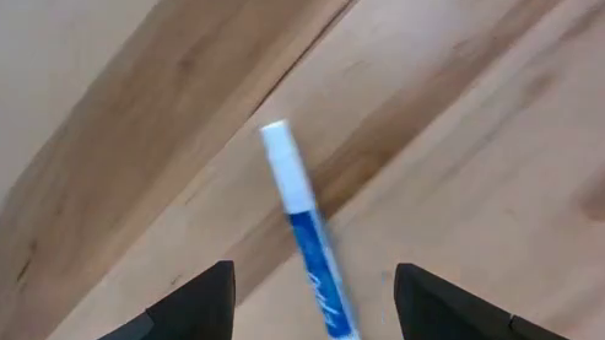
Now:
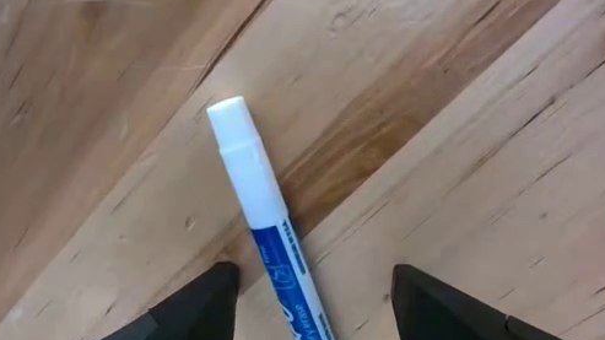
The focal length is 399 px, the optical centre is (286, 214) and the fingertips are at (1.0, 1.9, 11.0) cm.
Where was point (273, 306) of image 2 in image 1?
[303, 273]
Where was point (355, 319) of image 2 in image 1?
[364, 286]
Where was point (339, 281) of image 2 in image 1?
[354, 255]
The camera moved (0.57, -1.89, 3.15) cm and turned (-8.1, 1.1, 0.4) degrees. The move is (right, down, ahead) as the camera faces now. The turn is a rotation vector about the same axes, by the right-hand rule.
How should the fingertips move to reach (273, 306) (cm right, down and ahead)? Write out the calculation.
Same point in image 1: (303, 273)
Lens distortion: small
Without the rotation = (303, 273) rotated by (8.1, -1.1, -0.4) degrees = (295, 216)
Disparity in y = 216 − 306 = -90 px
Pixels from centre = 216 − 214 = 2 px
Depth = (focal length × move down − pixels from centre × move ahead) ÷ disparity = (399 × (-1.89) − 2 × 3.15) ÷ (-90) = (-754.11 − 6.3) ÷ (-90) = -760.41 ÷ (-90) = 8.4 cm
Right of the camera = (x − centre x) × depth ÷ focal length = (273 − 286) × 8.4 ÷ 399 = -0.3 cm
Down from the camera = (y − centre y) × depth ÷ focal length = (306 − 214) × 8.4 ÷ 399 = 1.9 cm
Offset = (right, down, depth) − fingertips = (-0.3, 1.9, 8.4) − (1.0, 1.9, 11.0) = (-1.3, 0.0, -2.6) cm
Between the fingers? yes
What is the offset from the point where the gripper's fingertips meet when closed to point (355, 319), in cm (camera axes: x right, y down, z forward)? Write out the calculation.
Same point in image 1: (364, 286)
Lens distortion: small
Without the rotation = (364, 286) rotated by (8.1, -1.1, -0.4) degrees = (355, 228)
Disparity in y = 228 − 319 = -91 px
Pixels from centre = 228 − 214 = 14 px
Depth = (focal length × move down − pixels from centre × move ahead) ÷ disparity = (399 × (-1.89) − 14 × 3.15) ÷ (-91) = (-754.11 − 44.1) ÷ (-91) = -798.21 ÷ (-91) = 8.8 cm
Right of the camera = (x − centre x) × depth ÷ focal length = (355 − 286) × 8.8 ÷ 399 = 1.5 cm
Down from the camera = (y − centre y) × depth ÷ focal length = (319 − 214) × 8.8 ÷ 399 = 2.3 cm
Offset = (right, down, depth) − fingertips = (1.5, 2.3, 8.8) − (1.0, 1.9, 11.0) = (0.5, 0.4, -2.2) cm
Between the fingers? yes
